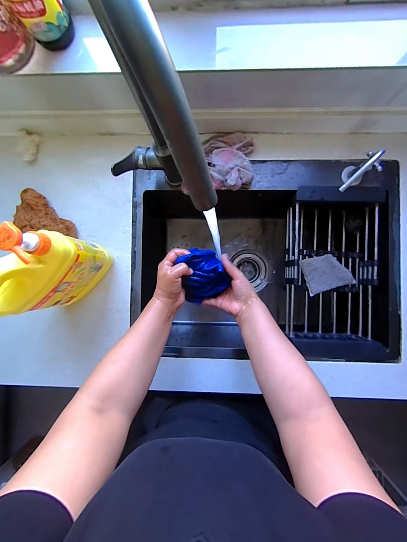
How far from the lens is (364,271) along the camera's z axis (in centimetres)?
55.7

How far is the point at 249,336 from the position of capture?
41.2cm

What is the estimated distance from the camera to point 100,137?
1.796 ft

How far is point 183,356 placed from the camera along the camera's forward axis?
0.502 m

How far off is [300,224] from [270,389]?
41.1 cm

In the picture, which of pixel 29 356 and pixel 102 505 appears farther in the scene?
pixel 29 356

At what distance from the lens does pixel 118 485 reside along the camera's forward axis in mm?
203

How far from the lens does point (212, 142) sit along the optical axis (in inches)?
19.92

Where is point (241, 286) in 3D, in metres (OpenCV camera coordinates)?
(0.076, 0.031, 0.451)

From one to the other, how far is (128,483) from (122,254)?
0.399m

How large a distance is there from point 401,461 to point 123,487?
4.928 feet

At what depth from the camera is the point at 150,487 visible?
0.673 ft

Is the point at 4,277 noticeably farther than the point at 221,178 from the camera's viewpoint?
No

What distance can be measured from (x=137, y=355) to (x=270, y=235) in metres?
0.614

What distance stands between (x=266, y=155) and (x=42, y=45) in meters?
0.452

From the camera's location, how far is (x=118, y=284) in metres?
0.510

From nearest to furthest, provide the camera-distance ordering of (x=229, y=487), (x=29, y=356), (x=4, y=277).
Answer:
1. (x=229, y=487)
2. (x=4, y=277)
3. (x=29, y=356)

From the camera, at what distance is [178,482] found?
213 mm

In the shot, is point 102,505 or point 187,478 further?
point 187,478

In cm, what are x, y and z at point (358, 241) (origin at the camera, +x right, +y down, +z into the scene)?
(39.6, -7.7, 57.9)

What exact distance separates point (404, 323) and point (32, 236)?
2.342 ft

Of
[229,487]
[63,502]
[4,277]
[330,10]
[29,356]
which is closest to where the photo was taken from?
[63,502]

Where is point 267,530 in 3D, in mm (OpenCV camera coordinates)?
(53, 216, 189)
